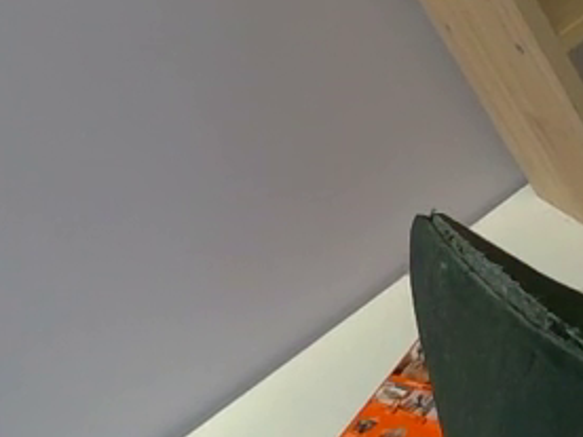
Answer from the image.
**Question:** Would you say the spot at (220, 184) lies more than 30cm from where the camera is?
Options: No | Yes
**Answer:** Yes

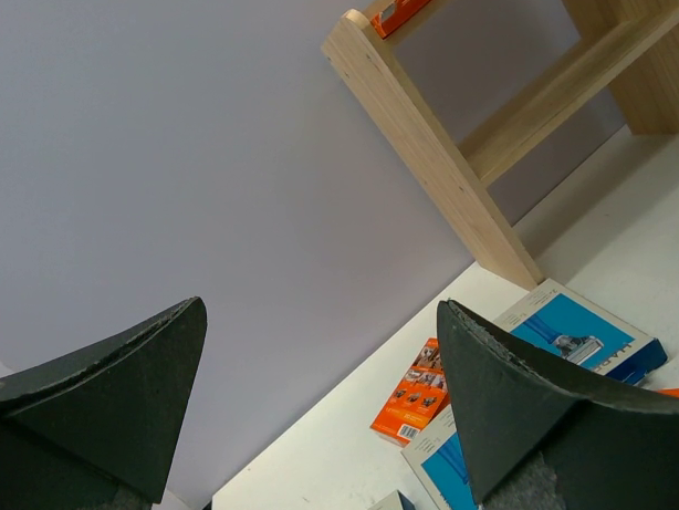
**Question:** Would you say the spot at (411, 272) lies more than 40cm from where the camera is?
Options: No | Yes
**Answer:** Yes

